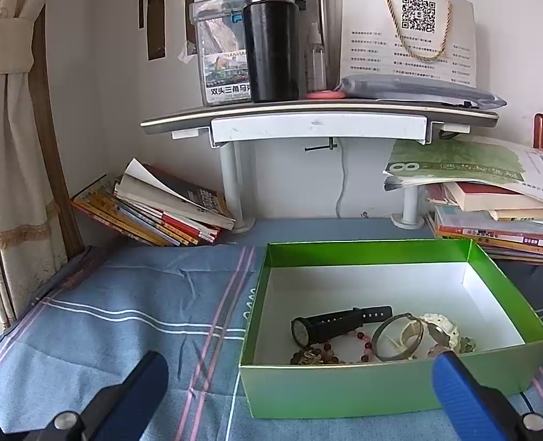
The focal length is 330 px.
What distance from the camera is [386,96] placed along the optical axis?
0.375 m

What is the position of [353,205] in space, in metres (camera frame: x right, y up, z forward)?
(0.172, 0.033, 0.677)

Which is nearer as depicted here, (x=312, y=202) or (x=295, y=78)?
(x=295, y=78)

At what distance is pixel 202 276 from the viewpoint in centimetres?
48.2

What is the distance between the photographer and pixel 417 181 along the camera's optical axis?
1.275 ft

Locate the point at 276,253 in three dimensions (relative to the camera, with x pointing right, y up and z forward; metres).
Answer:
(0.006, -0.041, 0.406)

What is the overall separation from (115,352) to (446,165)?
49.0 centimetres

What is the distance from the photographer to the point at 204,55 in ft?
1.489

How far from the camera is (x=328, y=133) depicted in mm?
349

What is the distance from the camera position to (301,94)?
0.424 metres

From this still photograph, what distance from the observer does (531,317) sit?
0.751 feet

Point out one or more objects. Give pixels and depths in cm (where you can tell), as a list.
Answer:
- metal bangle (397,338)
- cream watch (445,326): 26.9 cm
- small shelf (320,117): 34.2 cm
- black watch (330,323): 32.3 cm
- black tumbler (271,48): 37.9 cm
- green box (341,391): 22.2 cm

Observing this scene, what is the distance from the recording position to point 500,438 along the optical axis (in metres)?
0.051

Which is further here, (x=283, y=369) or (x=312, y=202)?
(x=312, y=202)

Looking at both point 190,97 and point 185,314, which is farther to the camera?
point 190,97

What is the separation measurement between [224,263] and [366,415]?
327 mm

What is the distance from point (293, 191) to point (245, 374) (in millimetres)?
494

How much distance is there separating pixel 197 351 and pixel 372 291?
0.233m
